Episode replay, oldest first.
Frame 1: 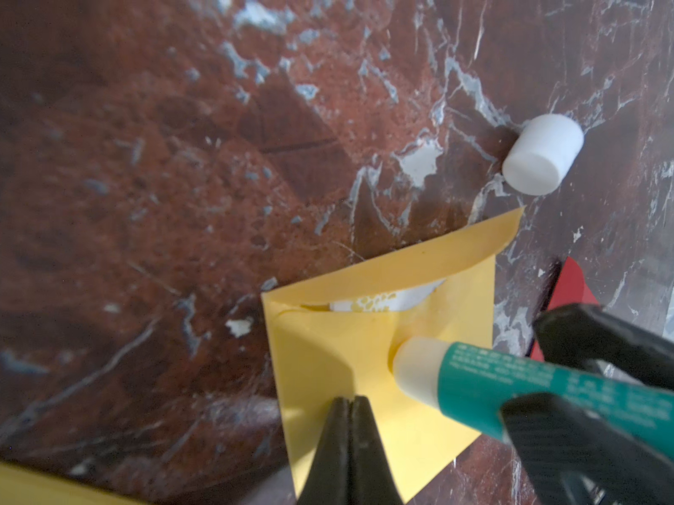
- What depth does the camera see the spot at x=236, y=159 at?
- 2.7 in.
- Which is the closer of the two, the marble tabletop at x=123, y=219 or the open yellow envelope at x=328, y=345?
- The marble tabletop.
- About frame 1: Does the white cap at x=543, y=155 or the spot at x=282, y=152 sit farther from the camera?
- The white cap at x=543, y=155.
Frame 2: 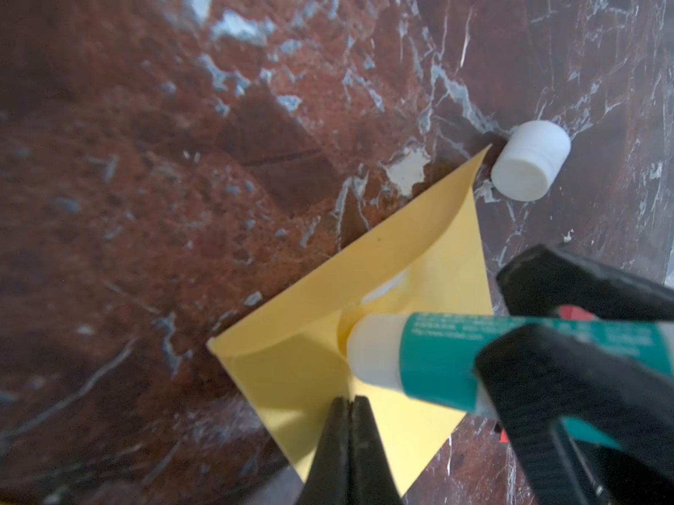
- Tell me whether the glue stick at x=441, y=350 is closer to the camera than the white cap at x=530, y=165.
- Yes.
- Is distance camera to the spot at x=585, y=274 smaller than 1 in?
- No.
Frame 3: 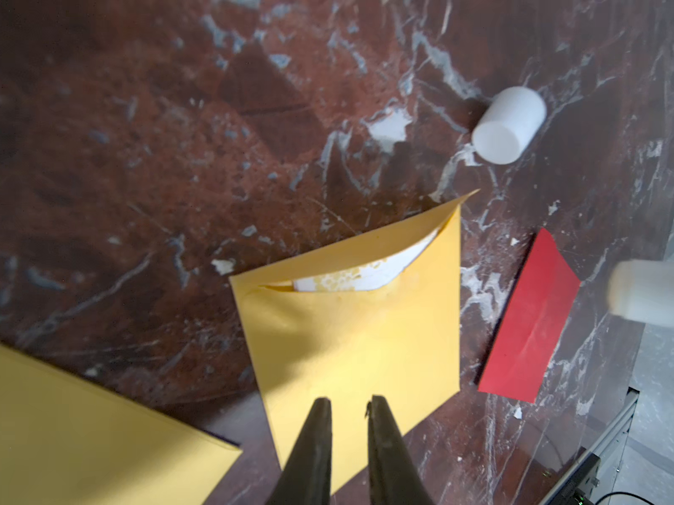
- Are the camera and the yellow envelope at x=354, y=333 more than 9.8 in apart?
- No.
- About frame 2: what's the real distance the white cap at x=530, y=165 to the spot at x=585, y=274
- 2.6 in.
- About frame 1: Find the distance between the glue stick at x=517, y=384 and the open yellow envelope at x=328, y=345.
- 2.1 in.
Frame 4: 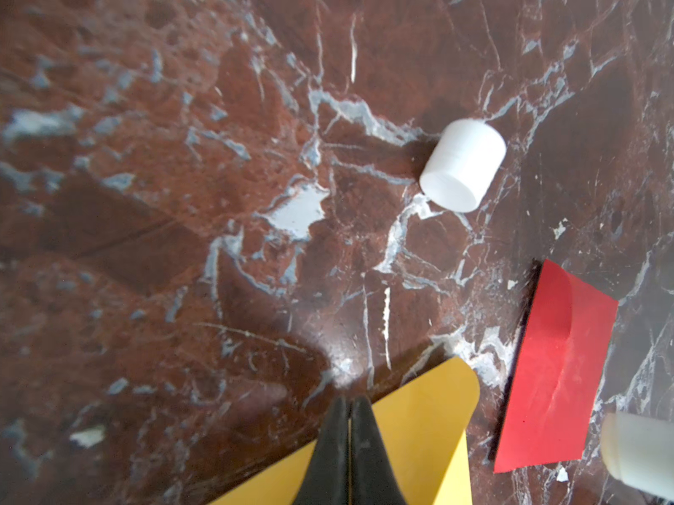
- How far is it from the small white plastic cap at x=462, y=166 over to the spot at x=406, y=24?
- 2.2 in.
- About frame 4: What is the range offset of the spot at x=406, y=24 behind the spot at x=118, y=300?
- 1.1 in.
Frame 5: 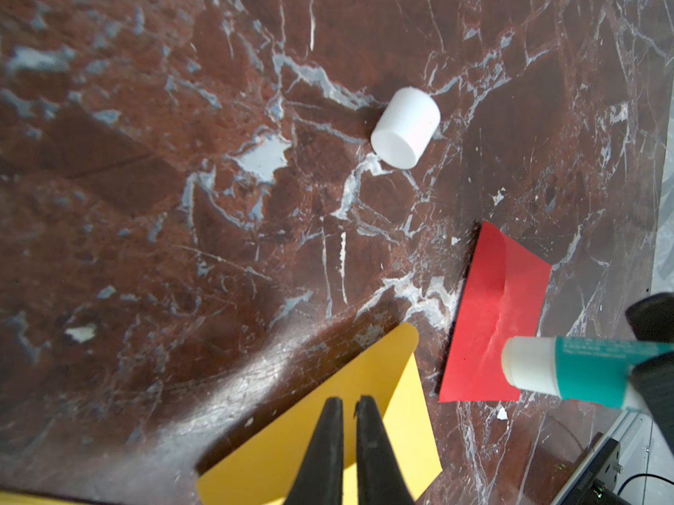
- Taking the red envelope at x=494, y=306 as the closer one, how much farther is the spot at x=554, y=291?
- 2.3 in.
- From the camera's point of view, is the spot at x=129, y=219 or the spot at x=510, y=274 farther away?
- The spot at x=510, y=274.
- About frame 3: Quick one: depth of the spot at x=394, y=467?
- 2.6 in.
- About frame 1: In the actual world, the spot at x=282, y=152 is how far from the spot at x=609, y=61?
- 8.9 in.
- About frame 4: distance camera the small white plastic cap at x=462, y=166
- 3.7 in.
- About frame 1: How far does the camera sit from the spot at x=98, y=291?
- 2.4 in.
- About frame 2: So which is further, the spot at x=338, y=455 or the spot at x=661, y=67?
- The spot at x=661, y=67.
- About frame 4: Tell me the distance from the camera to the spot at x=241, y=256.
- 3.4 in.
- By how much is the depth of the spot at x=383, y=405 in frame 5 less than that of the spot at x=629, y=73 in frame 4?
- 2.7 in.
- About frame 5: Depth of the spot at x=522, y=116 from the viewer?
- 7.6 in.
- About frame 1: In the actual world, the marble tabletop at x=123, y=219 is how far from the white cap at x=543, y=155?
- 5.4 in.
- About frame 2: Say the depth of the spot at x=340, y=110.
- 3.2 in.
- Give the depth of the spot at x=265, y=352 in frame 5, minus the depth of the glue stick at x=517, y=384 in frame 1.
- 1.8 in.
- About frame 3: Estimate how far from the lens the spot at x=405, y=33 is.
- 4.2 in.
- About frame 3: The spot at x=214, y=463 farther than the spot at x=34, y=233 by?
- 1.3 in.
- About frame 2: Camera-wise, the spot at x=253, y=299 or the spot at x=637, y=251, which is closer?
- The spot at x=253, y=299.
